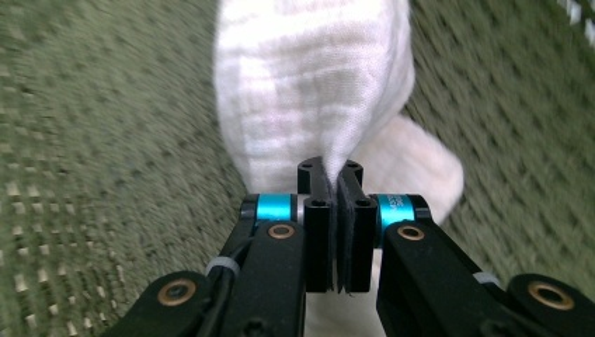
Query: depth of the surface at (24, 49)
Result: about 0.174 m
Query: what is distance between the surface at (400, 108) and the surface at (212, 204)
Result: about 0.100 m
Query: I'd like the distance from the camera to the surface at (212, 204).
Result: about 0.150 m
Query: Less than 0.28 m between the lens and the surface at (567, 273)? Answer yes or no.
Result: yes
Query: Is the surface at (409, 205) more remote from the camera than the surface at (187, 18)? Answer yes or no.
Result: no
Query: Depth of the surface at (400, 108) from the viewer?
Result: about 0.136 m
